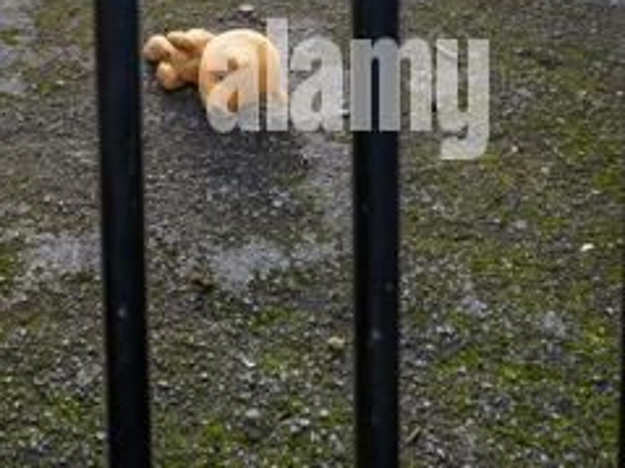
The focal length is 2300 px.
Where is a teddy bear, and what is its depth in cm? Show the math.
Location: (218, 69)
Opposite edges: (145, 50), (281, 84)
Apparent span = √((281 − 145)² + (84 − 50)²) = 140 px
Actual span ≈ 20.0 cm
Distance = focal length × actual span ÷ apparent span = 2300 × 20.0 ÷ 140 = 328.6 cm
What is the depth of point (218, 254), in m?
2.957
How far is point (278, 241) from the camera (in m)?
2.987
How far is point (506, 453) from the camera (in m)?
2.594
